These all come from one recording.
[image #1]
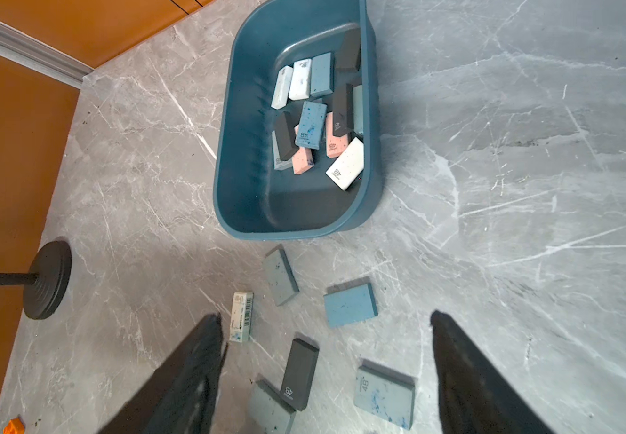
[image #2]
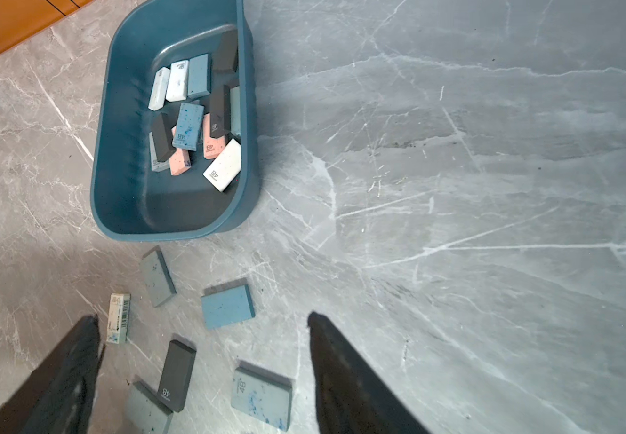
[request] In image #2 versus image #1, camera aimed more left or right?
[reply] right
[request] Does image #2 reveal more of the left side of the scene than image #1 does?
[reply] no
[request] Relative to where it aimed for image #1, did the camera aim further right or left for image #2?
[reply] right
